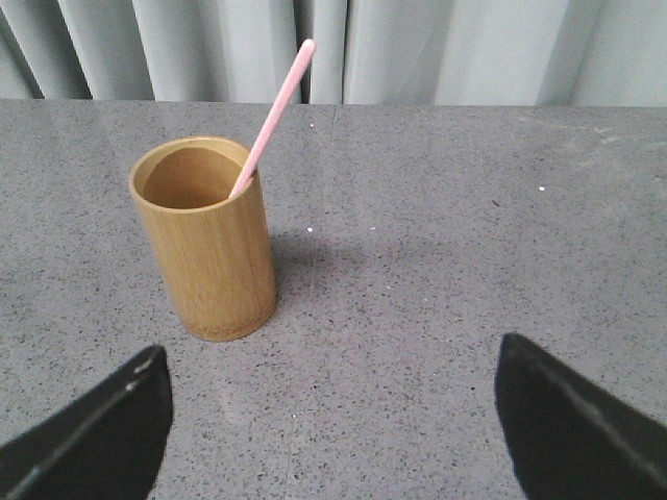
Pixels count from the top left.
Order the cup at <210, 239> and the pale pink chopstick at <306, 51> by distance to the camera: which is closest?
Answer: The pale pink chopstick.
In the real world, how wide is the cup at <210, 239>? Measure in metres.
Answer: 0.074 m wide.
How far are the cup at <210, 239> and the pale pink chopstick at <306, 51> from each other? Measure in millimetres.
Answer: Somewhere around 122 mm.
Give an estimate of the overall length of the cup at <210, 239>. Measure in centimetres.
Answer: close to 14.7 cm
